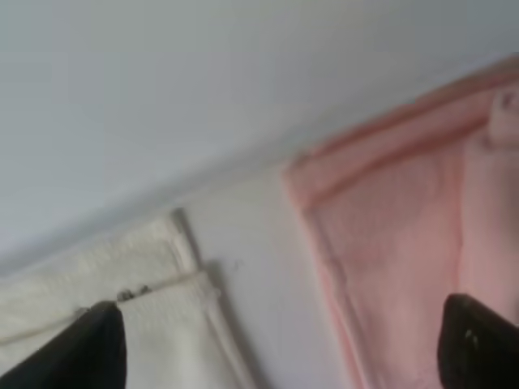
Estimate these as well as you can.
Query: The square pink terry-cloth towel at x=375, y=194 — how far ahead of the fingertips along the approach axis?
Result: 2.6 in
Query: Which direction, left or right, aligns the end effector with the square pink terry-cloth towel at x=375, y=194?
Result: right
